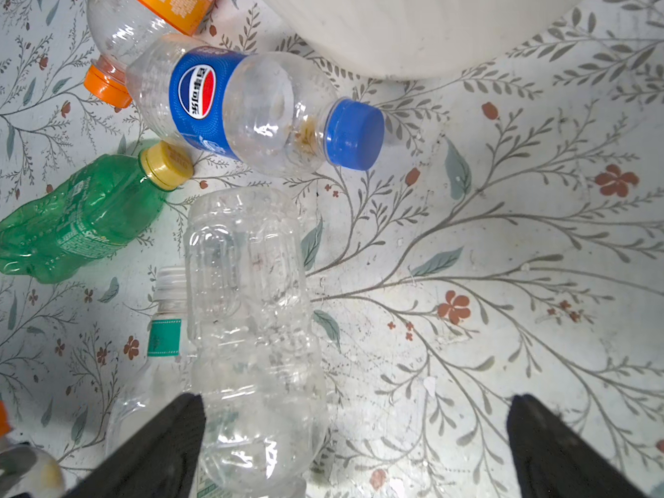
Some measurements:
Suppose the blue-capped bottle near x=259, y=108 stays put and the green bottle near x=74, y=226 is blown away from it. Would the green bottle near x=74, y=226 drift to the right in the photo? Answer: No
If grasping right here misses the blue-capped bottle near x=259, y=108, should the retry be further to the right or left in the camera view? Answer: Left
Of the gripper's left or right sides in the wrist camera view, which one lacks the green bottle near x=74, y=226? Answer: Right
